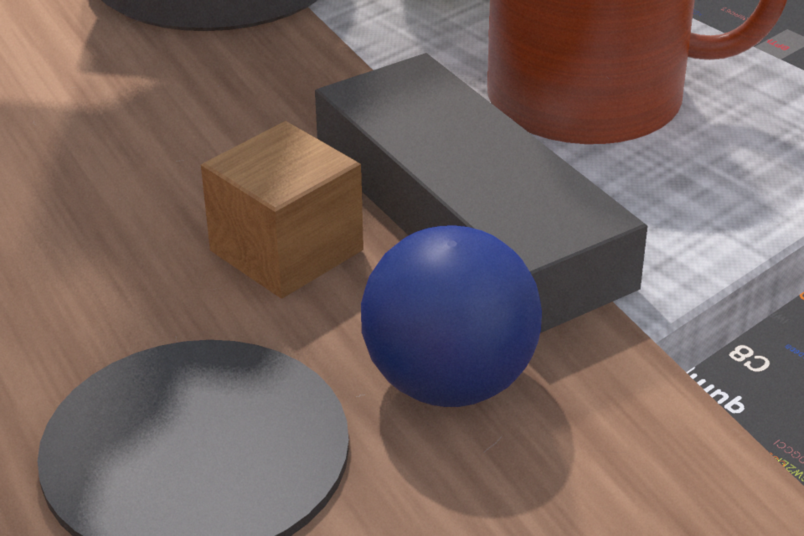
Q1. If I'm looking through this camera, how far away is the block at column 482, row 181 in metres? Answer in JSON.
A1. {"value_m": 0.533}

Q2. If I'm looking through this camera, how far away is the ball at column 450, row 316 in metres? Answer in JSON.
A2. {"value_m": 0.448}

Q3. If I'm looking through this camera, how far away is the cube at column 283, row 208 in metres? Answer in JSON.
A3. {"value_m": 0.506}

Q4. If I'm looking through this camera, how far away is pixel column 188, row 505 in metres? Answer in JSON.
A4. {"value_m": 0.447}

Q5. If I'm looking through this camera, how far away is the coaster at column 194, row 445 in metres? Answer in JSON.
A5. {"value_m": 0.467}

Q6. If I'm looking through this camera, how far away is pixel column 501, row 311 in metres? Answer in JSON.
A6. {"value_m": 0.452}

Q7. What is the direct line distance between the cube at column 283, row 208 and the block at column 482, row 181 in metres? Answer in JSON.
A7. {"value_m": 0.074}

